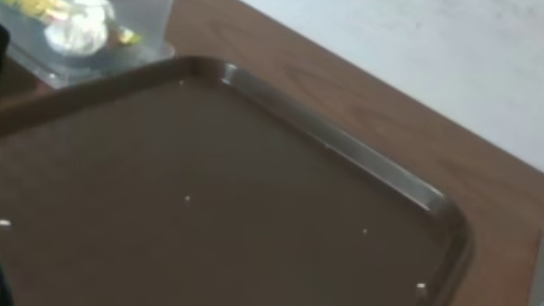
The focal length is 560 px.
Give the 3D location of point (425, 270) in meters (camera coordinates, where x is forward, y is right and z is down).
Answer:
(0.393, 0.106, 0.081)

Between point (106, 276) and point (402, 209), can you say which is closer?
point (106, 276)

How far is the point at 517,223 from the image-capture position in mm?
487

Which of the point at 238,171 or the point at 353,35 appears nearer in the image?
the point at 238,171

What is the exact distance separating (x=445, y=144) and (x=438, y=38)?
12.0 centimetres

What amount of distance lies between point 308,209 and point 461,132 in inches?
10.72

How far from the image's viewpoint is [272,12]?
2.308 ft

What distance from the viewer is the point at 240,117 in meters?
0.48

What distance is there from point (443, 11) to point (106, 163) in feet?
1.30

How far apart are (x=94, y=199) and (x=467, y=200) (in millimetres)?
315

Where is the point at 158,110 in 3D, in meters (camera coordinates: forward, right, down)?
(0.452, -0.092, -0.035)

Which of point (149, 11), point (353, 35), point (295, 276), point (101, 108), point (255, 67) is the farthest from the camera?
point (353, 35)

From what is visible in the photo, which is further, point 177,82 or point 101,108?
point 177,82

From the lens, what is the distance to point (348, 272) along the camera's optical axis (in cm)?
36.8

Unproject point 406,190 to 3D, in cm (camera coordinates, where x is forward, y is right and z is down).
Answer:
(46.4, 11.1, 3.1)

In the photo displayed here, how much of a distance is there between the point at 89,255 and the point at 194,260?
0.06m

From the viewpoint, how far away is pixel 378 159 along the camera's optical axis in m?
0.47

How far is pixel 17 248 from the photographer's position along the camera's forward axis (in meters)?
0.30

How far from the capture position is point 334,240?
0.39 metres

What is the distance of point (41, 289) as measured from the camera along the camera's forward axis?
11.33 inches

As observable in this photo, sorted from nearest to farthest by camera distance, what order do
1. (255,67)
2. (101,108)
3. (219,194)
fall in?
(219,194) → (101,108) → (255,67)

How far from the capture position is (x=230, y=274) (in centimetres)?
33.5

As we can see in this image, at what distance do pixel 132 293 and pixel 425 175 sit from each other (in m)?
0.30
